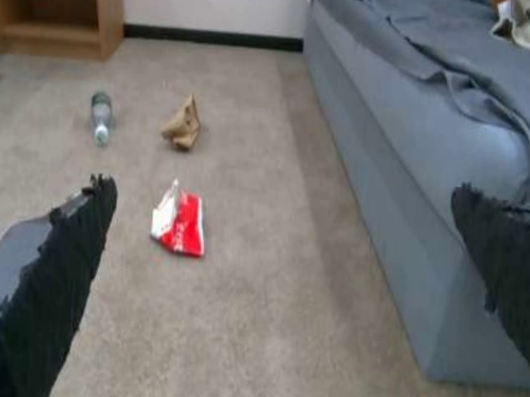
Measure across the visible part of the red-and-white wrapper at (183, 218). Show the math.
Real size ~ 10.1 cm
Opposite edges: (151, 218), (202, 218)
Size in pixels = 202 - 151 = 51 px
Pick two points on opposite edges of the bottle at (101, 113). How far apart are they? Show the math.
Real size ~ 14.8 cm
Opposite edges: (101, 91), (101, 145)
Size in pixels = 145 - 91 = 54 px
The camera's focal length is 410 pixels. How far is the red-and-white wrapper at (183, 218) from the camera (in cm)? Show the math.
Depth = focal length * real size / size in pixels = 410 * 10.1 / 51 = 81.2 cm
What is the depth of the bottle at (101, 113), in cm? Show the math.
Depth = focal length * real size / size in pixels = 410 * 14.8 / 54 = 112.4 cm
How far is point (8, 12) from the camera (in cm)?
157.5
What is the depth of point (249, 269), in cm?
75.1
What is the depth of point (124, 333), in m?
0.616
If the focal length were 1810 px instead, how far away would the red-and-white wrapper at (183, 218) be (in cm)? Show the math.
Depth = focal length * real size / size in pixels = 1810 * 10.1 / 51 = 358.5 cm
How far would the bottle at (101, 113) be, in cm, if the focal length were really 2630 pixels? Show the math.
Depth = focal length * real size / size in pixels = 2630 * 14.8 / 54 = 720.8 cm
